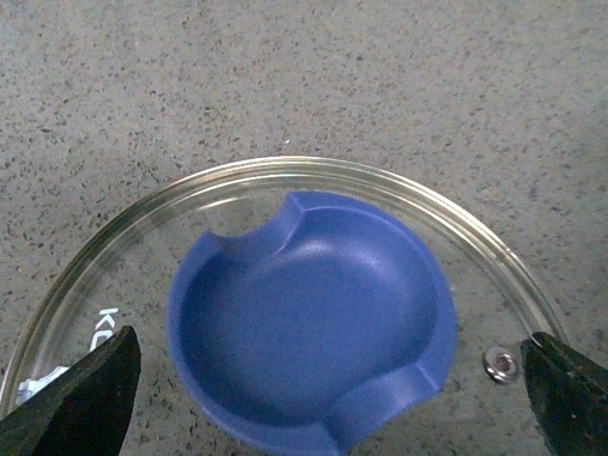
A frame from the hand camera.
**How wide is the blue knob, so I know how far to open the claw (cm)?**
5.7 centimetres

